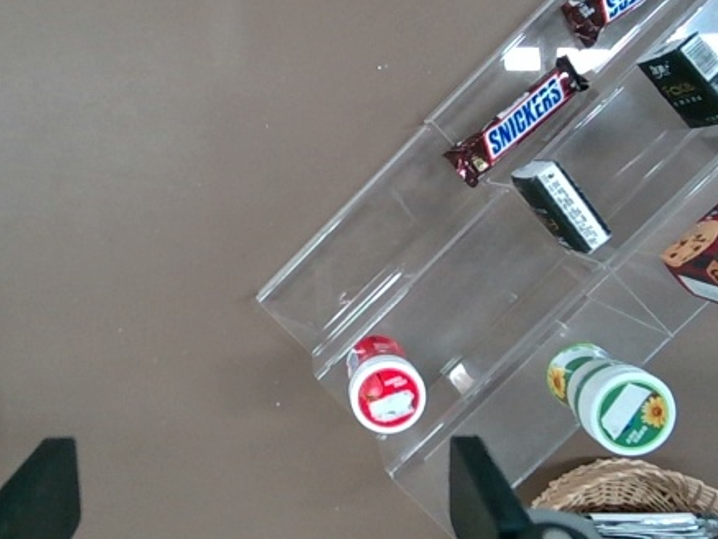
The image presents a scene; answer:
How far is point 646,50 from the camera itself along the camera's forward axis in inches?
22.87

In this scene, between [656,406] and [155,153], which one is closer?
[656,406]

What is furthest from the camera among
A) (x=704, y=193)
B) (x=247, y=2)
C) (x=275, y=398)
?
(x=275, y=398)

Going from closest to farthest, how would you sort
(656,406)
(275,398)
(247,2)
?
(656,406) → (247,2) → (275,398)

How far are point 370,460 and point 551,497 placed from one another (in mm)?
173

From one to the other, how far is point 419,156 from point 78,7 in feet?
1.115

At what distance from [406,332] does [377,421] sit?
19.1 cm

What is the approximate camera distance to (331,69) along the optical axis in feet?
1.930

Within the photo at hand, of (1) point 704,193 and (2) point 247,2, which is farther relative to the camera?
(2) point 247,2

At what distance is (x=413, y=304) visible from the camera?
619 millimetres

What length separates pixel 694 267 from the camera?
0.462 m

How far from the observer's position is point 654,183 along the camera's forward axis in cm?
60.8

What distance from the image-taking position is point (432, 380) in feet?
2.012

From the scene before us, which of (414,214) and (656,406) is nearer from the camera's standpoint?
(656,406)

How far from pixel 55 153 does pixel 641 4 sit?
21.10 inches

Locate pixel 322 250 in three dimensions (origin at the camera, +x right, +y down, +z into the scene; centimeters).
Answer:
(-3.4, -1.8, 61.2)

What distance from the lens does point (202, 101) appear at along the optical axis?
58.1cm

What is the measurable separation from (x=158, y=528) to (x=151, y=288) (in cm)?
23.4

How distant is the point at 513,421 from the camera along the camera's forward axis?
563mm

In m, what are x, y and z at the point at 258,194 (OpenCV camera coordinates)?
(-0.093, -0.069, 0.598)

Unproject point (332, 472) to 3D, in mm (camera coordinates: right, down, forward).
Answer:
(-26, 194, 644)

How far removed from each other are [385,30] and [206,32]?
164 millimetres

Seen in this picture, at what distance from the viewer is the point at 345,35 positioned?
1.918 ft
